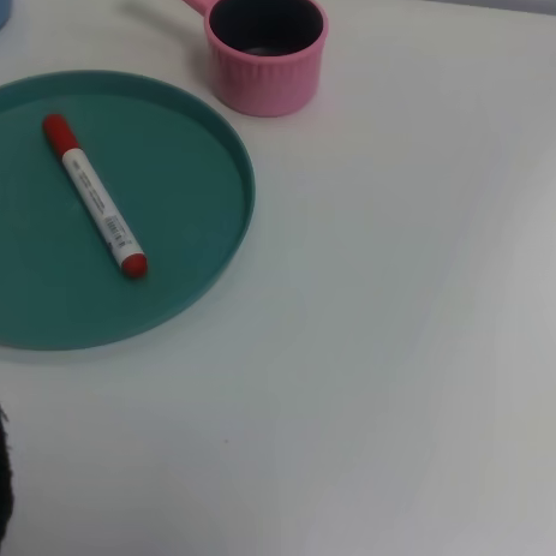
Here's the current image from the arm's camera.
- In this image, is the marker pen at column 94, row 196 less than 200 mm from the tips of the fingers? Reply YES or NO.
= NO
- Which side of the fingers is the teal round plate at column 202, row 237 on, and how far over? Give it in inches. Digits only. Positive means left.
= 2.2
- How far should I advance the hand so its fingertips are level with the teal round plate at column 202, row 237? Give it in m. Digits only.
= 0.351
